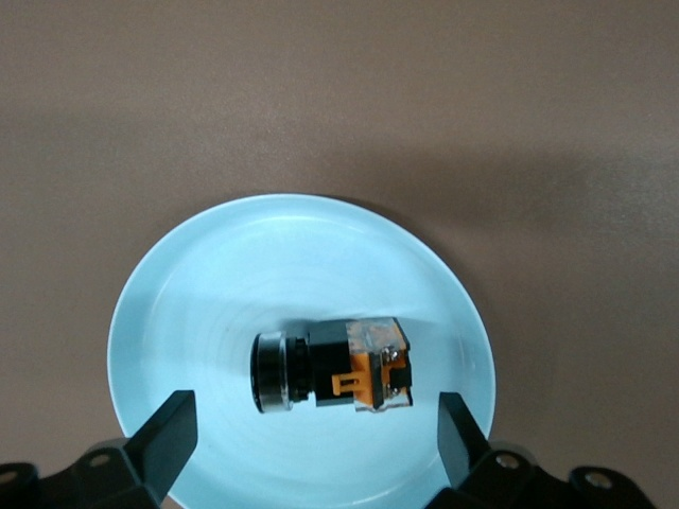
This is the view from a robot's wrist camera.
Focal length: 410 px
Q: Is the blue plate at (159,308) at less than 40 centimeters from the camera? Yes or no?
A: yes
Q: For this image, is the orange switch at (334,366) less than 40 centimeters away from the camera? Yes or no?
A: yes
Q: Looking at this photo, is the surface at (126,343) or the surface at (178,446) farther from where the picture was taken?
A: The surface at (126,343) lies farther out.
